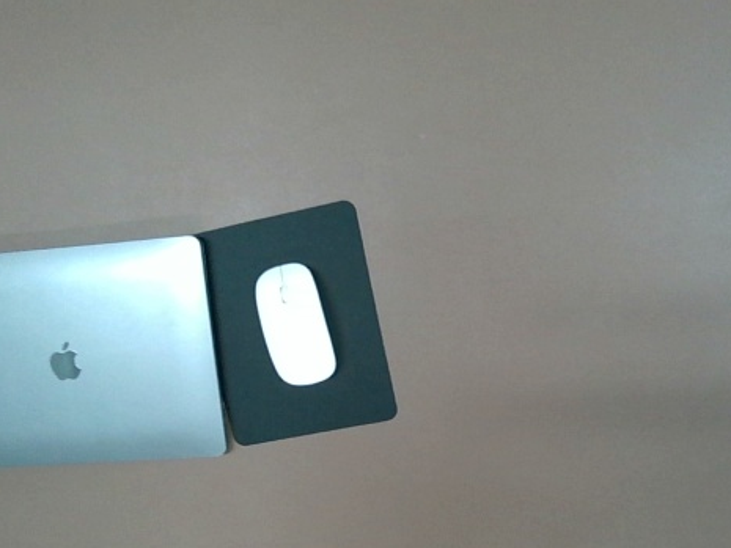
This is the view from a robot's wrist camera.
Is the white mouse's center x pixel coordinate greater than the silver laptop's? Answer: yes
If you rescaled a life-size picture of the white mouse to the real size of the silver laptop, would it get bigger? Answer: yes
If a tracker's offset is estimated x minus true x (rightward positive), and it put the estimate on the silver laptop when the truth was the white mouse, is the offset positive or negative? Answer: negative
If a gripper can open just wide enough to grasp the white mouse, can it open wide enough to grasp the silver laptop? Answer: no
